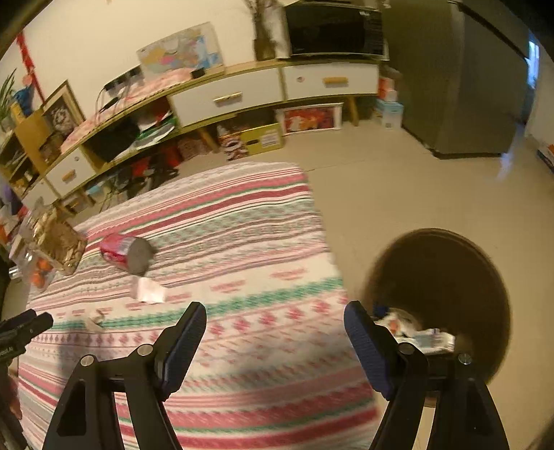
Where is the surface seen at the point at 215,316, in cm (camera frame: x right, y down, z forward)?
(-6.7, 9.8, 22.0)

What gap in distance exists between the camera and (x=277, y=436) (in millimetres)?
132

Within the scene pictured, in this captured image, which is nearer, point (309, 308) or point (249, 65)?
point (309, 308)

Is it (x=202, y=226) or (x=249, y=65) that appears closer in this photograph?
(x=202, y=226)

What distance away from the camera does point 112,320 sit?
22.8 centimetres

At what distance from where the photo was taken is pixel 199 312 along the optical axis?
0.324 feet

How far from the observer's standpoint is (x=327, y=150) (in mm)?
939

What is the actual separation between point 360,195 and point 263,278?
60.4cm

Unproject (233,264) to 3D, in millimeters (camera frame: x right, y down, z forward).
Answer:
(-52, 46, 258)

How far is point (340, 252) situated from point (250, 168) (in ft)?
1.200

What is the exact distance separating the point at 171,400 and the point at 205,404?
0.041 m

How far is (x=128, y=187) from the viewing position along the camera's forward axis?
0.903m

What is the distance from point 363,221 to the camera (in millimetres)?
664

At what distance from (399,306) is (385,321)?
0.325 ft

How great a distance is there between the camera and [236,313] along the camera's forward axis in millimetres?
219

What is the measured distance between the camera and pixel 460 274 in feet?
0.915

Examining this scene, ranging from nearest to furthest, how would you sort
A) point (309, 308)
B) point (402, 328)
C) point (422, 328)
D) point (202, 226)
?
point (309, 308) → point (202, 226) → point (402, 328) → point (422, 328)

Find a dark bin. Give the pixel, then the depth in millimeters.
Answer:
(455, 282), 294 millimeters
